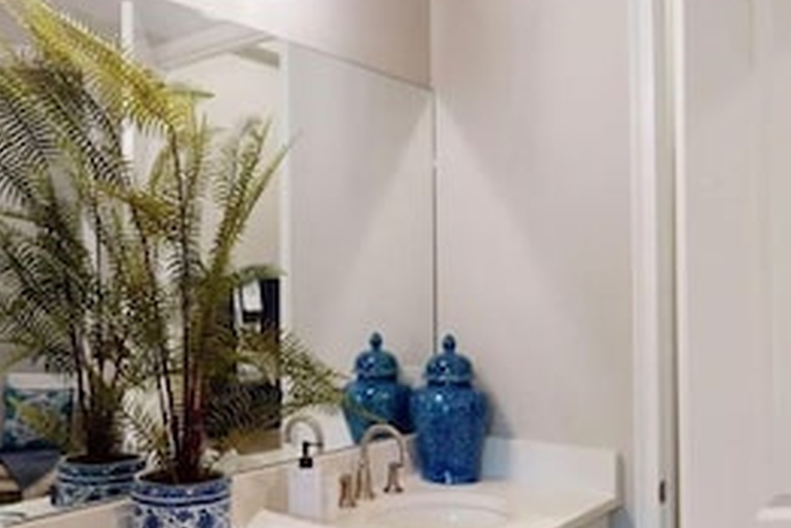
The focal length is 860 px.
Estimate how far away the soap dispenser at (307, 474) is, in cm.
181.7
